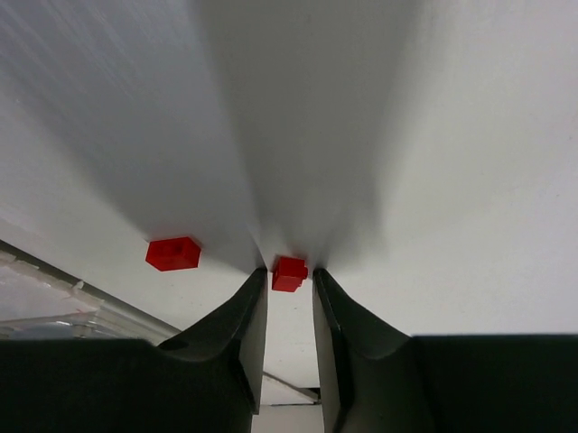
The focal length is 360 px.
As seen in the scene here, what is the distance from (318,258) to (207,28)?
0.300ft

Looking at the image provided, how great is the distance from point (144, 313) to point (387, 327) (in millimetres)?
159

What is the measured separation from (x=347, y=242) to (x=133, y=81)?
0.081 metres

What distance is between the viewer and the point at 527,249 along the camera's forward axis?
0.414 ft

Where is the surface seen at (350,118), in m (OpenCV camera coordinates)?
(0.012, -0.022, 0.077)

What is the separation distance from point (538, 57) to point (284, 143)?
0.171 feet

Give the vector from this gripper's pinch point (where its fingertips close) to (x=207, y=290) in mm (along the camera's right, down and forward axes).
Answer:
(-38, 11, 16)

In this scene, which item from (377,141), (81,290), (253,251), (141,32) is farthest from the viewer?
(81,290)

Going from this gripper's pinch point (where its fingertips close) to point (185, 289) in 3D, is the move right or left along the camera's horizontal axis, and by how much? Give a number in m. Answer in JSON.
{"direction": "left", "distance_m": 0.048}

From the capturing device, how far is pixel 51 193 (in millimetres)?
102

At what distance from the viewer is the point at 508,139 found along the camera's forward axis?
81 millimetres

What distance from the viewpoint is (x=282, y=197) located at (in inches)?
4.00

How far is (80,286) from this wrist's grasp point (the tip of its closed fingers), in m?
0.095

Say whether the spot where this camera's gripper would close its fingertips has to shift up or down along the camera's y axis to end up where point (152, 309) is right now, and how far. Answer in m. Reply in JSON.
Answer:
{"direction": "down", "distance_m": 0.027}

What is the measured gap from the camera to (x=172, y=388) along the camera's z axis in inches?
1.70

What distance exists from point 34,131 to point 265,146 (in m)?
0.053

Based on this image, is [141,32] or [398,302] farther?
[398,302]

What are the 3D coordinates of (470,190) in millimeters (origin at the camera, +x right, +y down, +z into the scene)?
(48, -8, 98)

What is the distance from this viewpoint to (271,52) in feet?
0.210

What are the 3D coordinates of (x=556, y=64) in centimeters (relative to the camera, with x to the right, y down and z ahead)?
(4.8, -2.9, 6.5)

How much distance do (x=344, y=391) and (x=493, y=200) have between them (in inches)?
2.73

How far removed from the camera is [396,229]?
0.381ft

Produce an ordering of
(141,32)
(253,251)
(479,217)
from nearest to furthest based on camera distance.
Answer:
1. (141,32)
2. (479,217)
3. (253,251)

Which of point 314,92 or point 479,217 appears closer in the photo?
point 314,92

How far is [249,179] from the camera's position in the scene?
0.312ft

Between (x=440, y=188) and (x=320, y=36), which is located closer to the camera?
(x=320, y=36)

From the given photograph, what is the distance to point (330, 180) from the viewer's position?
3.75 inches
